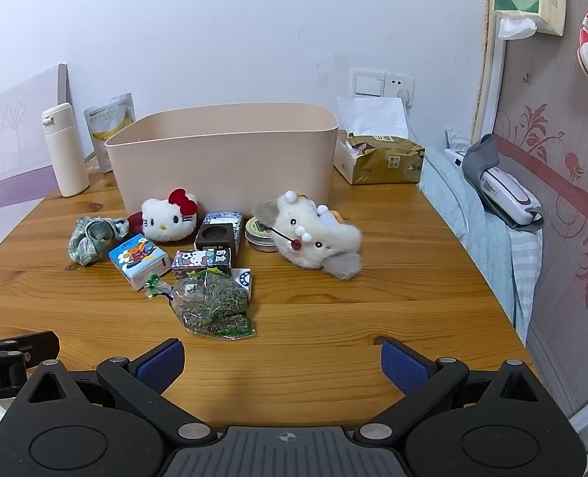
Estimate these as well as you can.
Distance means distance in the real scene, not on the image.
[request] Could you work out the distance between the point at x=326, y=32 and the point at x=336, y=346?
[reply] Roughly 0.724 metres.
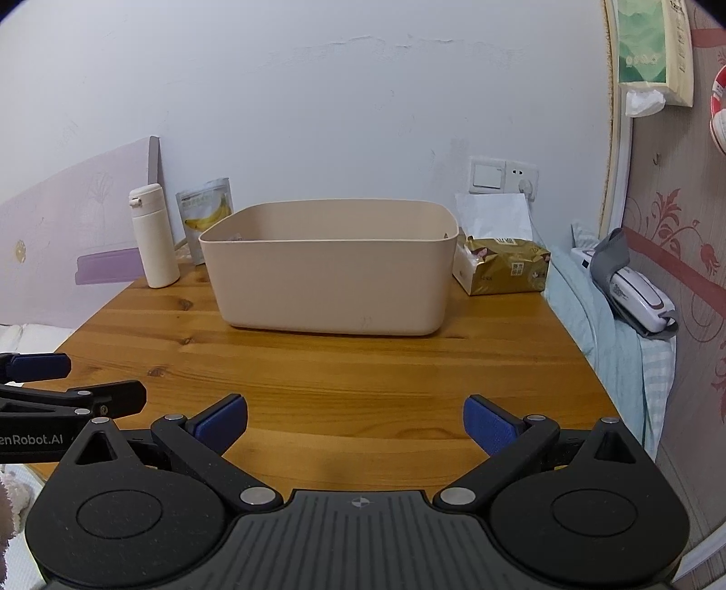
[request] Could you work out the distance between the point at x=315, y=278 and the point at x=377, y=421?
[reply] Roughly 0.150 metres.
